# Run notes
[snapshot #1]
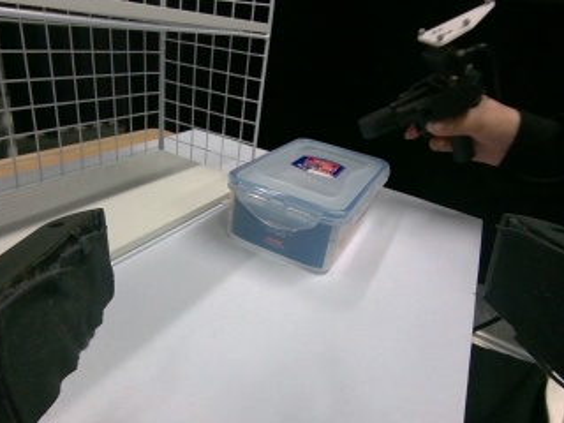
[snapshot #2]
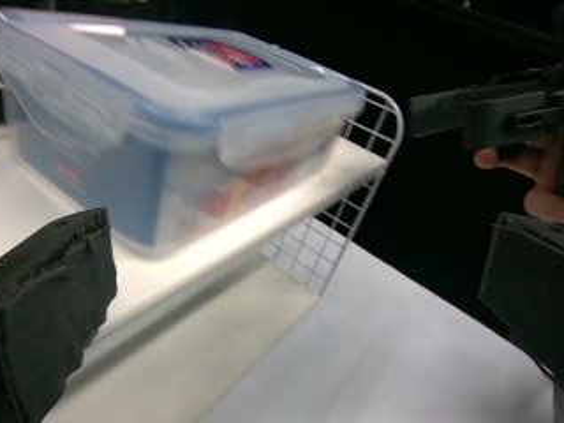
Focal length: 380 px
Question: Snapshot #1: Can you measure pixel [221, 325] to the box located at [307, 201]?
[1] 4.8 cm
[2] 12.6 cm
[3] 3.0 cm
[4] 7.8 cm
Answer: [2] 12.6 cm

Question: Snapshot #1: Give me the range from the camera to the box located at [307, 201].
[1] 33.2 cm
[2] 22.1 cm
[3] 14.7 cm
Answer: [1] 33.2 cm

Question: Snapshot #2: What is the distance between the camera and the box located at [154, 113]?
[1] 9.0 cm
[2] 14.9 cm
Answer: [2] 14.9 cm

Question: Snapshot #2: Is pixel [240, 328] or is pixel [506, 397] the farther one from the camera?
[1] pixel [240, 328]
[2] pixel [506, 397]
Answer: [2] pixel [506, 397]

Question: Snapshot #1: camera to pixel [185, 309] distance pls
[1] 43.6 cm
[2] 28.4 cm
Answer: [2] 28.4 cm

